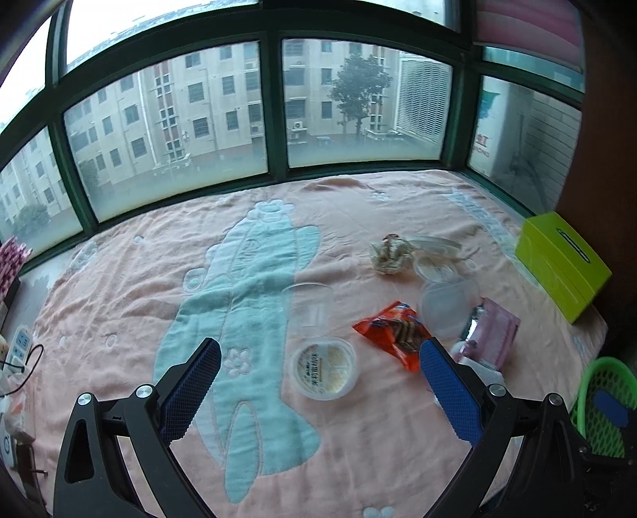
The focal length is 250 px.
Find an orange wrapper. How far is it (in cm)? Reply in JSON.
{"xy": [392, 333], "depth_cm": 25.8}
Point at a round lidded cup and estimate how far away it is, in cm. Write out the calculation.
Pixel: (325, 367)
Edge pixels: (291, 372), (357, 366)
Size in the image = √((357 - 291)² + (372 - 366)²) = 66 px
True size ≈ 6.4 cm
Distance from the camera = focal length · true size / size in the image = 250 · 6.4 / 66 = 24.2 cm
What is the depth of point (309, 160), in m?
0.64
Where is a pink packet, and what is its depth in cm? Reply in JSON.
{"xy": [492, 333], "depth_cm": 21.9}
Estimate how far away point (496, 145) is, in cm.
71.8
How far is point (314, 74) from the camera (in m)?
0.47
